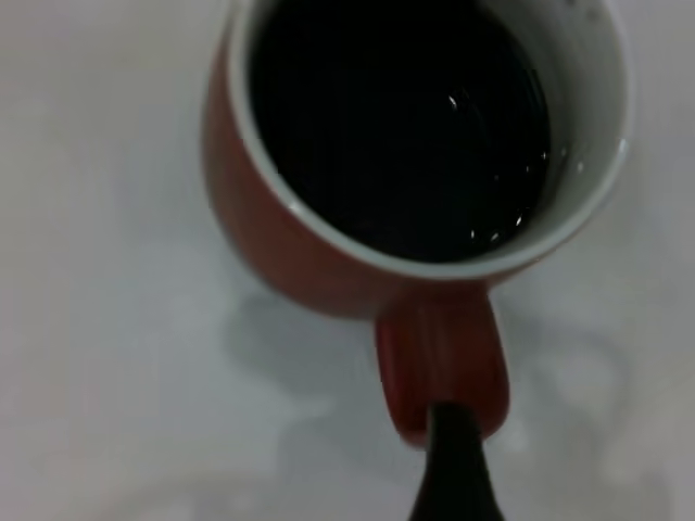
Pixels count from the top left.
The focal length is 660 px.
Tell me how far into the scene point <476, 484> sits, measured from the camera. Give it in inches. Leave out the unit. 3.8
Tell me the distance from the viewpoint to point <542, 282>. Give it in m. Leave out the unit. 0.238
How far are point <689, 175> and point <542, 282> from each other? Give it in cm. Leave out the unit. 7.3
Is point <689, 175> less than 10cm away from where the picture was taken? No.
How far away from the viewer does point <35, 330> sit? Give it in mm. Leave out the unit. 205
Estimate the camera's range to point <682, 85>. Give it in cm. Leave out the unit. 25.5
